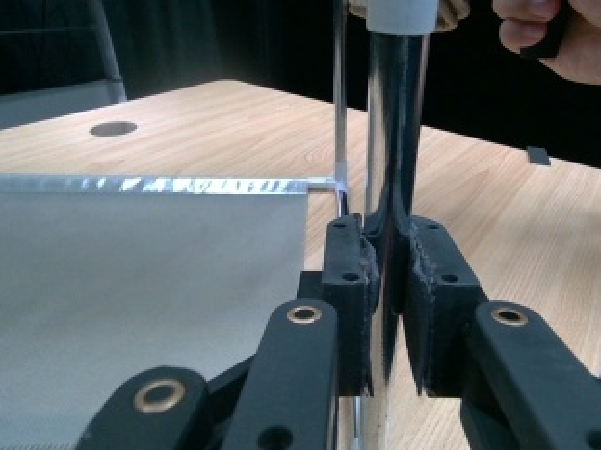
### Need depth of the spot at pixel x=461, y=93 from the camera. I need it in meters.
0.992

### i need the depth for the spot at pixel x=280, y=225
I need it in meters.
0.326

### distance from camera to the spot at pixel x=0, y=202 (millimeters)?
360

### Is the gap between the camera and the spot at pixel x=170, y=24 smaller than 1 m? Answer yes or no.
No.

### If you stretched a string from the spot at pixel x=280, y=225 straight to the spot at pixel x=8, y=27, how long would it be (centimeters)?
177.0

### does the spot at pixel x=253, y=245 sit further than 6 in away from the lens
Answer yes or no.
Yes.

